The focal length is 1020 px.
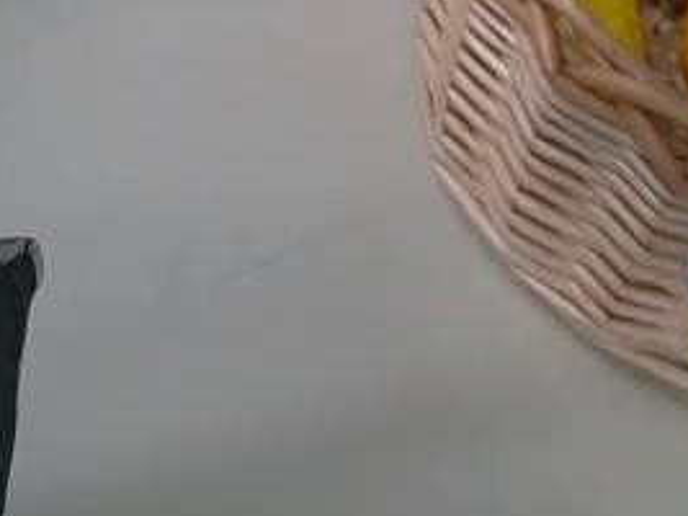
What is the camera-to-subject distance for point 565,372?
0.924 ft

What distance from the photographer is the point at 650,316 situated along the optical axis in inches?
9.97

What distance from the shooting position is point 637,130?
20.8 centimetres

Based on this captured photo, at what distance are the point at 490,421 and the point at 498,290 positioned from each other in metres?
0.038

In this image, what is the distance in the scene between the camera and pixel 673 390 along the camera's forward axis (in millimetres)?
282

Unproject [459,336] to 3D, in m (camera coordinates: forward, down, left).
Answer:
(0.283, 0.021, -0.031)

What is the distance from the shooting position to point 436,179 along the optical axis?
305 millimetres

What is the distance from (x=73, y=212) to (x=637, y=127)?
0.518 ft

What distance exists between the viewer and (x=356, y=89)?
31.6cm

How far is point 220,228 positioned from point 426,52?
8.1 centimetres

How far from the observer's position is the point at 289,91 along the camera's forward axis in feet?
1.025

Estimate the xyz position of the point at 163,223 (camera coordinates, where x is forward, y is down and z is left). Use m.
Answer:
(0.288, -0.010, 0.051)

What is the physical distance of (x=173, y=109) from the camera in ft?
0.999

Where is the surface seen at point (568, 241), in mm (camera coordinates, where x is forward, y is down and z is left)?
(257, -4, -56)

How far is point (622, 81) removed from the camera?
205mm
